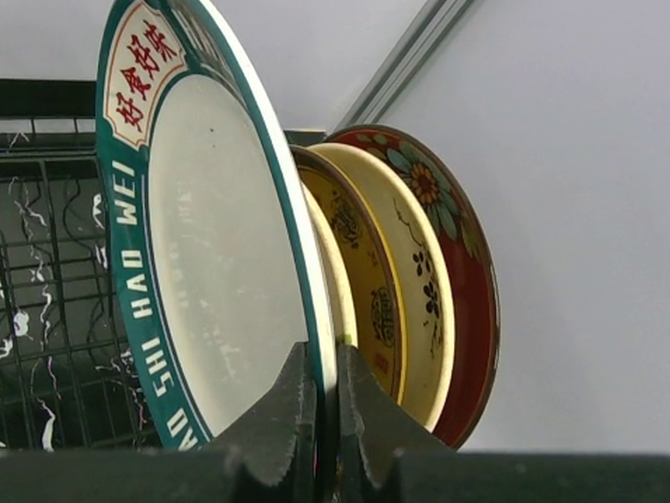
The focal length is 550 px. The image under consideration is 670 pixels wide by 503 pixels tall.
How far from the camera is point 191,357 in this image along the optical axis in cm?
24.1

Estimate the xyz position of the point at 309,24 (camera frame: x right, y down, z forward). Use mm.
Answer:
(-23, -203, 505)

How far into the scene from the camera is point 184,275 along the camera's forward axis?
9.50 inches

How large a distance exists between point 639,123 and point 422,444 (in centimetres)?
39.0

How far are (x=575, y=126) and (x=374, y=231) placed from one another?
0.31 metres

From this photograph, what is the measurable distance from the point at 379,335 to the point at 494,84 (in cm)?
37.0

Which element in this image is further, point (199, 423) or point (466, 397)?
point (199, 423)

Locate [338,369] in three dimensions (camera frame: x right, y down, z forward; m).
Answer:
(0.001, 0.026, 0.120)

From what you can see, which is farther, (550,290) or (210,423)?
(550,290)

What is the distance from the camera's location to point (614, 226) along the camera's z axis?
416 mm

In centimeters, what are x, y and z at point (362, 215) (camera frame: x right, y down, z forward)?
(1.0, -1.3, 19.9)

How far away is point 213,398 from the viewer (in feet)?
0.75

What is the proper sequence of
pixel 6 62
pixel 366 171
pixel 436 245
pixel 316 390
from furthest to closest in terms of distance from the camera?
1. pixel 6 62
2. pixel 366 171
3. pixel 436 245
4. pixel 316 390

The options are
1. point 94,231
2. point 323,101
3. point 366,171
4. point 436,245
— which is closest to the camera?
point 436,245

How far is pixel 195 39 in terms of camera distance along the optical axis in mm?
171

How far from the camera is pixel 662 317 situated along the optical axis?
391 mm

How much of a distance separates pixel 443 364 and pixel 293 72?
1.423 ft

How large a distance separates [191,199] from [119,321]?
0.29 m

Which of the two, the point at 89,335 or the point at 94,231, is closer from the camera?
the point at 89,335

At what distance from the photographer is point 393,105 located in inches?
24.18

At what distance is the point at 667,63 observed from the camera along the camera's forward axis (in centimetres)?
37.1

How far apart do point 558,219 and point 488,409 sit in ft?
0.68

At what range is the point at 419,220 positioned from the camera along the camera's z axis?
0.657 feet
